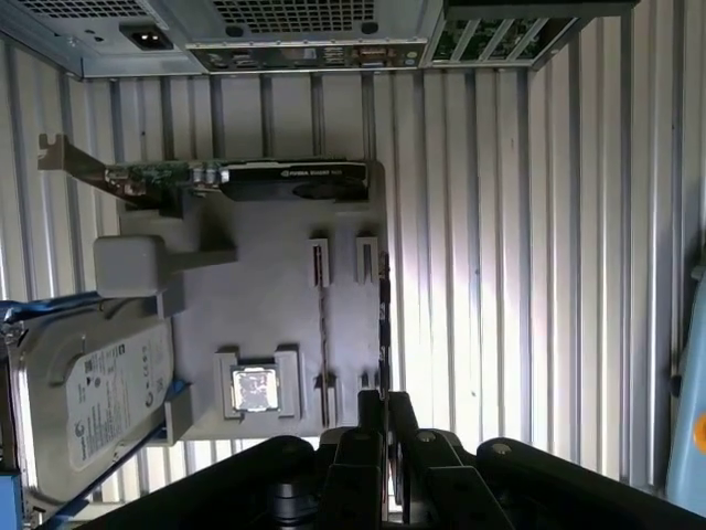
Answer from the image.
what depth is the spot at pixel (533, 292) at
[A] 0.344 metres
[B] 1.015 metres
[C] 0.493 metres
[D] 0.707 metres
A
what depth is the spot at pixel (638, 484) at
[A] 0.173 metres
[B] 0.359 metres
B
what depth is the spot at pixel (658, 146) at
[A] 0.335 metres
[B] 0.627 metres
A
